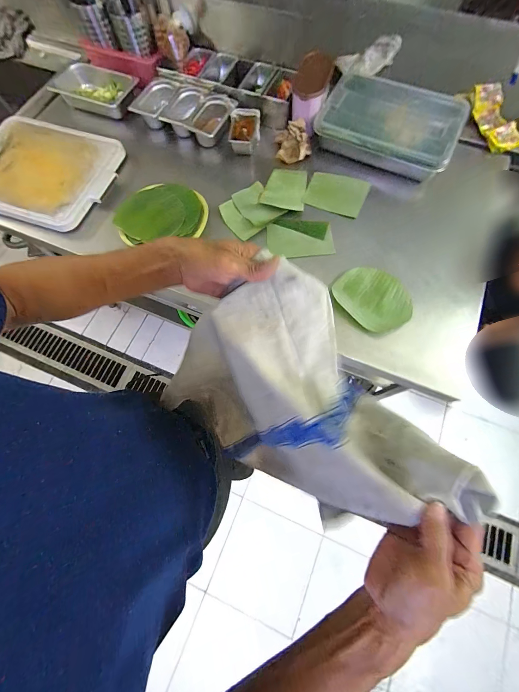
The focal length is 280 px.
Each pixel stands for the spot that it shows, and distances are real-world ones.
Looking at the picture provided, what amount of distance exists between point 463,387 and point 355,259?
129.1 centimetres

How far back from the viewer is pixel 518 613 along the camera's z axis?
4.297 feet

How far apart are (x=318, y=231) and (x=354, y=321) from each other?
0.285m

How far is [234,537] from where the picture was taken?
133.4cm

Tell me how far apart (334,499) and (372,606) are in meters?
0.091

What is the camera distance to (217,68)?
36.55 inches

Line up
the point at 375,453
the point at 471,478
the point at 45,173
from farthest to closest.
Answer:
the point at 45,173
the point at 375,453
the point at 471,478

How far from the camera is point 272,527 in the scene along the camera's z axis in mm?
1331

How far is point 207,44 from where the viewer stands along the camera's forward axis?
3.367 feet

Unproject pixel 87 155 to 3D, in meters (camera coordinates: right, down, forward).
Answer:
(-0.572, -0.636, 0.918)

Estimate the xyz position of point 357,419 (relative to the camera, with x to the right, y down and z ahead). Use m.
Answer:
(0.119, 0.089, 0.334)

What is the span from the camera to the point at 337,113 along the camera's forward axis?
2.814 ft

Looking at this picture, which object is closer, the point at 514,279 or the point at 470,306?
the point at 470,306

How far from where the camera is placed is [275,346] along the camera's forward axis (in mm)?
291

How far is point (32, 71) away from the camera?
48.88 inches

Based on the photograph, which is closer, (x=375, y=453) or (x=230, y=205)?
(x=375, y=453)

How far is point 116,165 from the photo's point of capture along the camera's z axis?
2.836 ft

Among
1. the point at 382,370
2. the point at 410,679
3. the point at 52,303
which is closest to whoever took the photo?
the point at 52,303

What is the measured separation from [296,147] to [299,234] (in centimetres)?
32.5

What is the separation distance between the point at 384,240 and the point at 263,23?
0.963 meters

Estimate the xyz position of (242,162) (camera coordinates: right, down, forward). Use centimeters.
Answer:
(-5.6, -60.6, 91.0)

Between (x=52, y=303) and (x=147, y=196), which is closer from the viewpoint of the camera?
(x=52, y=303)

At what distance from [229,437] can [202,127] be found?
1.008 metres
